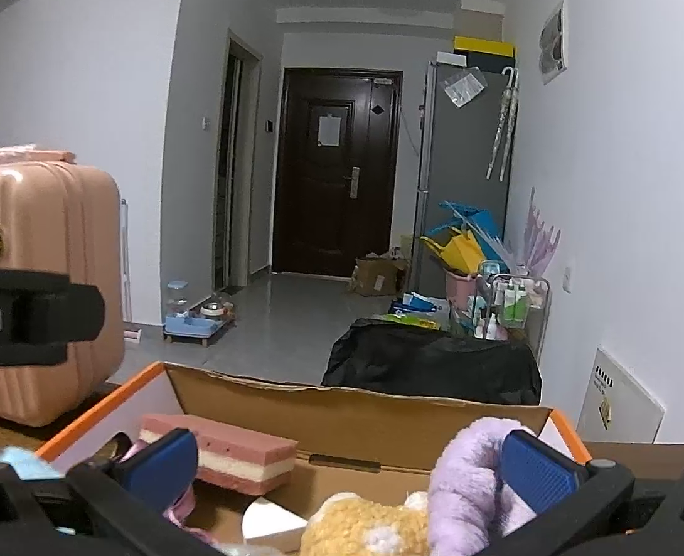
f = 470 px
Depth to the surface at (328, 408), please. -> 35.2 cm
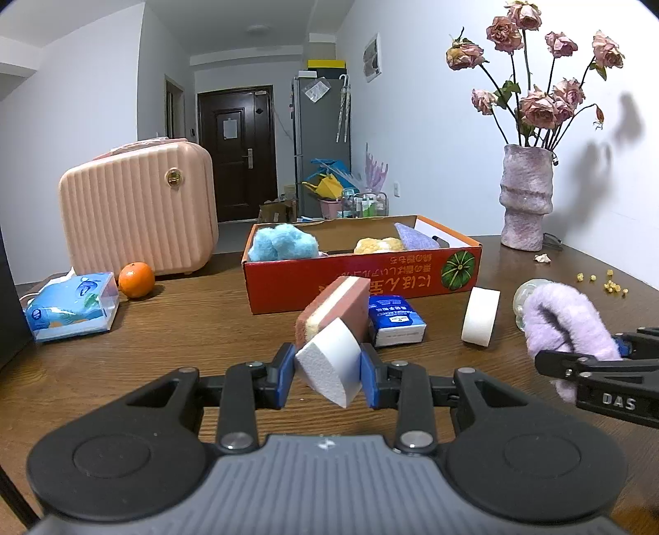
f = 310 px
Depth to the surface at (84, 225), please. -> 42.3 cm
